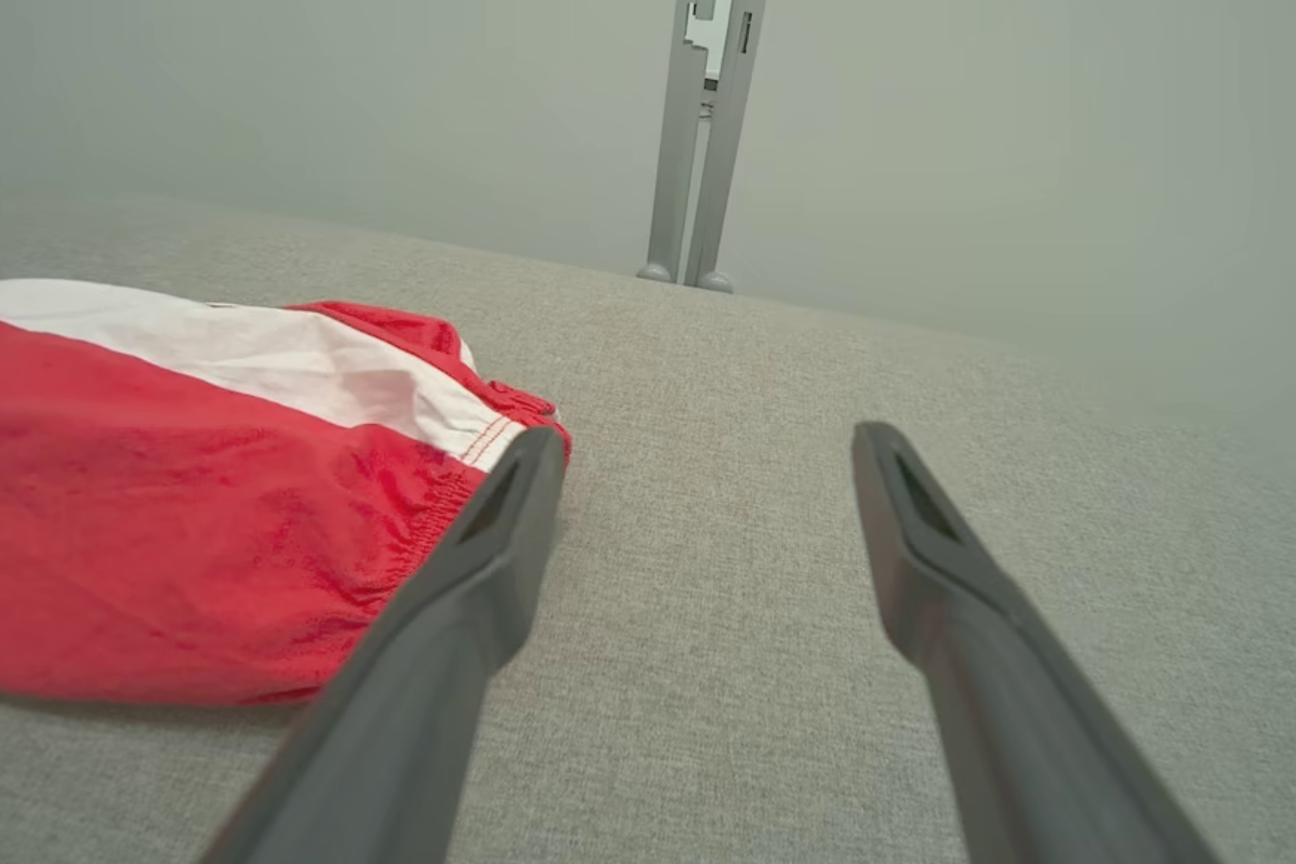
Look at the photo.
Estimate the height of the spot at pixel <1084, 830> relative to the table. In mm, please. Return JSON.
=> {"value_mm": 154}
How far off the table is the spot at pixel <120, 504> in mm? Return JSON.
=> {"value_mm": 30}
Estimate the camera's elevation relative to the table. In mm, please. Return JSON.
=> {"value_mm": 210}
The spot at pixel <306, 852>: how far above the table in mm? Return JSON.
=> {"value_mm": 147}
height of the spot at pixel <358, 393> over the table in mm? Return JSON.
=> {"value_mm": 41}
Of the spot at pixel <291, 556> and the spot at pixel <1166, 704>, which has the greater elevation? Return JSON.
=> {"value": "spot at pixel <291, 556>"}
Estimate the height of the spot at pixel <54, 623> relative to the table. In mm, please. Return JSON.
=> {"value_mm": 16}
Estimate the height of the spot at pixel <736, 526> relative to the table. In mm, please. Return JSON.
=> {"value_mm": 0}
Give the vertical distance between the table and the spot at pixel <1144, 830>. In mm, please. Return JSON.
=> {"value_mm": 156}
